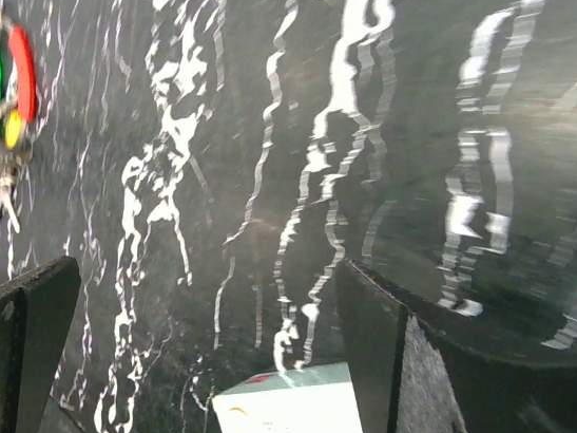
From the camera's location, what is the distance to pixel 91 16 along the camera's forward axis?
0.30m

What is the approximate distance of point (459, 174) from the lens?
0.585 feet

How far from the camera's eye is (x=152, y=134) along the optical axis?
10.68 inches

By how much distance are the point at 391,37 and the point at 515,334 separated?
120 mm

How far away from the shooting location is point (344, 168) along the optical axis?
203 millimetres

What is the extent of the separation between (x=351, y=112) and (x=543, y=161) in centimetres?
7.3

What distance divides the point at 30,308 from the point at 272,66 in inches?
6.32

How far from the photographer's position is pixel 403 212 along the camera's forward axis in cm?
19.0

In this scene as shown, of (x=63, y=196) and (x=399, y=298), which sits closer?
(x=399, y=298)

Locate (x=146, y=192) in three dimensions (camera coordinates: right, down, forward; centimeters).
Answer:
(-8.9, -1.5, 27.7)

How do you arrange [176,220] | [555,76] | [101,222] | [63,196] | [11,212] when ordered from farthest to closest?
1. [11,212]
2. [63,196]
3. [101,222]
4. [176,220]
5. [555,76]

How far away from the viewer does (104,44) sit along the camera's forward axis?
29.4cm

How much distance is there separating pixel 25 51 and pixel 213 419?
317 millimetres

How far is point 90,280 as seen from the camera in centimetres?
31.7

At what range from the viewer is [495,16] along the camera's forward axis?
169 millimetres

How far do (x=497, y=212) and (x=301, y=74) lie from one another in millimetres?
102

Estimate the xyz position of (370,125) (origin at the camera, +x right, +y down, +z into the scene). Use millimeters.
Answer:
(33, -38, 196)

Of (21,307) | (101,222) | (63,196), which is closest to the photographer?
(21,307)

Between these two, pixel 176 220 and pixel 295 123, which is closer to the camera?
pixel 295 123

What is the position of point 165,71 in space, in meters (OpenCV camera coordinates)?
(-0.073, -0.086, 0.262)

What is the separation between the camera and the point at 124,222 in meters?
0.29

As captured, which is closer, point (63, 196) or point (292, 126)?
point (292, 126)

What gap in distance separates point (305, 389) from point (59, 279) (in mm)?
106
